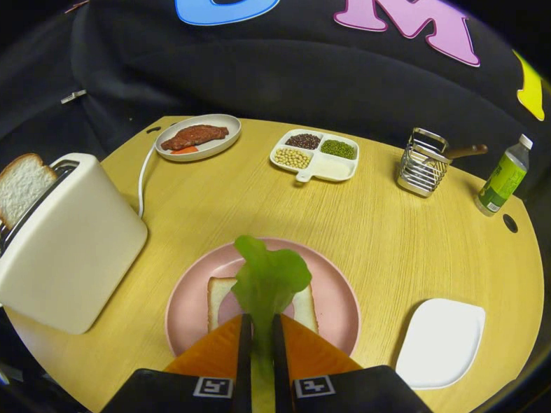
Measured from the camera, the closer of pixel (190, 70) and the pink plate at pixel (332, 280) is the pink plate at pixel (332, 280).
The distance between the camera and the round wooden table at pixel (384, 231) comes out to twelve inches.
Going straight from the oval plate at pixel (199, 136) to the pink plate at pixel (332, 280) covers seventeen inches.
